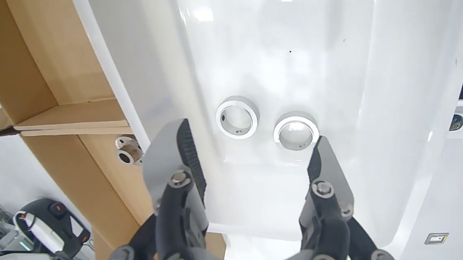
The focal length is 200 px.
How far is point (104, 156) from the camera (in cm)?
33.0
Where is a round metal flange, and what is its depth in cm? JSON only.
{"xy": [237, 116], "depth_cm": 23.0}
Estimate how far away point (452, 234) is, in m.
1.12
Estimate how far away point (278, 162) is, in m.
0.26
